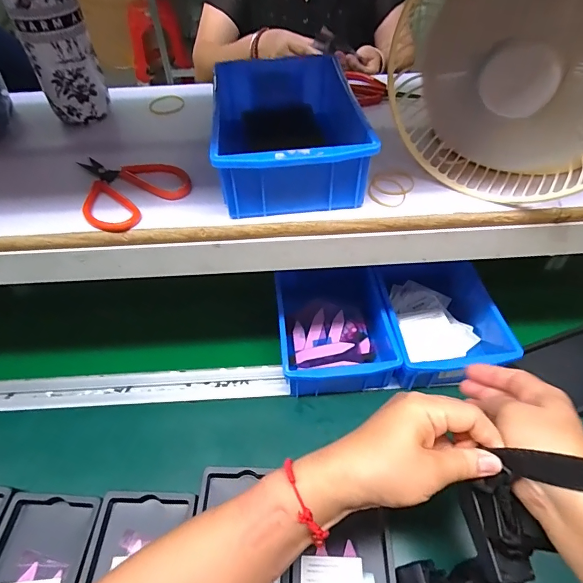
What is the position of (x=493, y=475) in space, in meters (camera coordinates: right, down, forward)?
(0.139, 0.126, 0.283)

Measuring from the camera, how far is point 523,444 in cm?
27.7

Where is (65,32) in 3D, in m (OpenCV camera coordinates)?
(-0.224, -0.256, 0.409)

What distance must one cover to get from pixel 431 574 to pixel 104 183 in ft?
1.496

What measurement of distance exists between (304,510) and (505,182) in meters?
0.328

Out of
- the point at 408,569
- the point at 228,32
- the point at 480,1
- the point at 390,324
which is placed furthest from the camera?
the point at 228,32

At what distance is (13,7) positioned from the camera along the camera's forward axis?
383 mm

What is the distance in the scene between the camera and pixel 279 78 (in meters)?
0.444

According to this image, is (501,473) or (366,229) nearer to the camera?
(501,473)

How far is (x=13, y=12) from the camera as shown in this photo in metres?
0.384

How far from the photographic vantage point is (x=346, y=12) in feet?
2.862

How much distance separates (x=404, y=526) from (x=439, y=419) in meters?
0.233

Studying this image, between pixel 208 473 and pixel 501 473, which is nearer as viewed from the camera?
pixel 501 473

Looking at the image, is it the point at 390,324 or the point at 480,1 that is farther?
the point at 390,324

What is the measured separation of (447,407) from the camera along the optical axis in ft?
0.929

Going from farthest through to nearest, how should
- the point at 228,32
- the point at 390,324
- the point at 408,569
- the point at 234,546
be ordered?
the point at 228,32 → the point at 390,324 → the point at 408,569 → the point at 234,546

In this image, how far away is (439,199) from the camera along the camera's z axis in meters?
0.371

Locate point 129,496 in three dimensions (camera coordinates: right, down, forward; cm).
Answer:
(-16.2, 20.5, 41.2)

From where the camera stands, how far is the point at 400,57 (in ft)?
1.121

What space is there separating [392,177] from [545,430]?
0.797 ft

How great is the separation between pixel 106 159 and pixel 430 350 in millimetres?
464

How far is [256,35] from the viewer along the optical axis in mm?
733

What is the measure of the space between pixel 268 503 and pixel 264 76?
40.7cm
